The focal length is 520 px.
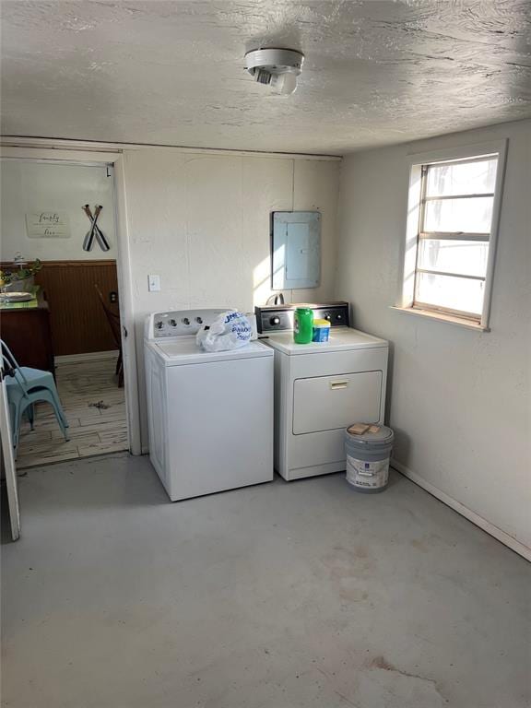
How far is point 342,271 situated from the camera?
4.08 metres

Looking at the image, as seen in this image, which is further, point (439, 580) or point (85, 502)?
point (85, 502)

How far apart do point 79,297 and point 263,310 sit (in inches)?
127

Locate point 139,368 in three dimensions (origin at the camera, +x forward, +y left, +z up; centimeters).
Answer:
(367, 89, -10)

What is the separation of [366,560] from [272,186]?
8.51ft

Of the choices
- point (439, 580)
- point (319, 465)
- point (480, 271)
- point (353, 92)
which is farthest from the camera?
point (319, 465)

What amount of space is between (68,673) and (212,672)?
535 mm

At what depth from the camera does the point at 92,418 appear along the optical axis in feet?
14.7

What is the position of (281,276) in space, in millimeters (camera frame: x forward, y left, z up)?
(3951, -123, 593)

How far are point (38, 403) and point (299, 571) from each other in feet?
11.2

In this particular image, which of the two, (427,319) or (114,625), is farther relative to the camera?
(427,319)

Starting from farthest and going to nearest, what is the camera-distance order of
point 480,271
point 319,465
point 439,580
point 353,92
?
1. point 319,465
2. point 480,271
3. point 439,580
4. point 353,92

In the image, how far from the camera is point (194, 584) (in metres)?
2.41

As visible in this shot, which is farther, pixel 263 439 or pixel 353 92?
pixel 263 439

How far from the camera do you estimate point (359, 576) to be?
2480 mm

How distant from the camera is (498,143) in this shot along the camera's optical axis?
2574 mm

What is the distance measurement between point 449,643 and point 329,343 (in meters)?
1.85

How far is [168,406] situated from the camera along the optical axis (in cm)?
300

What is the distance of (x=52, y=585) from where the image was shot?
2.39 metres

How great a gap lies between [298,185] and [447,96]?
1937 millimetres

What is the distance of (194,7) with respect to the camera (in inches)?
45.8

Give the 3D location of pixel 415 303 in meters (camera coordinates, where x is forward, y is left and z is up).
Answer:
(3.43, -0.99, 0.33)

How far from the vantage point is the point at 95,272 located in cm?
605
